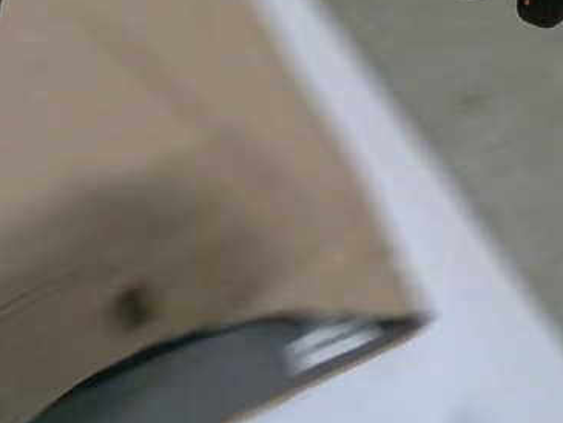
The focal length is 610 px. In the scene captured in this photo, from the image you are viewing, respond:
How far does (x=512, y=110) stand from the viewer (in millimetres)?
590

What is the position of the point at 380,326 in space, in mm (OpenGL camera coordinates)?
(67, -78, -421)

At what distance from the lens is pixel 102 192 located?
31.7 cm

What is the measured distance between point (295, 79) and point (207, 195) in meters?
0.20

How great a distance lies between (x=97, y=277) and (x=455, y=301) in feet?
1.07

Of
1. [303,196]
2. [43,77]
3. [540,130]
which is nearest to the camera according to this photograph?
[43,77]

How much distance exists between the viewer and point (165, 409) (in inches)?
11.03

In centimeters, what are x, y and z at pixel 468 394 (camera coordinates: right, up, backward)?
(13.6, -13.2, -45.2)

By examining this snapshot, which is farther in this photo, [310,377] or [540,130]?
[540,130]

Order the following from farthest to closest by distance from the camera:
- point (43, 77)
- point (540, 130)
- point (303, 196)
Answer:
point (540, 130), point (303, 196), point (43, 77)

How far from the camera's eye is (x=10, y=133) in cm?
29.5

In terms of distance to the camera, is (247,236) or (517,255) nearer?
(247,236)

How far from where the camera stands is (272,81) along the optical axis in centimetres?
49.6

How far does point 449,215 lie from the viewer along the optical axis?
0.60 meters

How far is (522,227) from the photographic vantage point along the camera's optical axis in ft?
2.03

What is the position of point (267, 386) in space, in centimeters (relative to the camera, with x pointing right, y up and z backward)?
(-0.7, -9.1, -32.5)

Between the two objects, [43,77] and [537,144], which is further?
[537,144]

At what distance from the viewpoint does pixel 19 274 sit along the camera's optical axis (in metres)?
0.27

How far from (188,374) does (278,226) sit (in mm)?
132

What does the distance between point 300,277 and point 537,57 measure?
34.5cm

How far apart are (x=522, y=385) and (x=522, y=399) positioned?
0.053ft

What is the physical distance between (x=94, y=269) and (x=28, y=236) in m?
0.03

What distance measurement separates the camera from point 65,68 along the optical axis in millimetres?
342
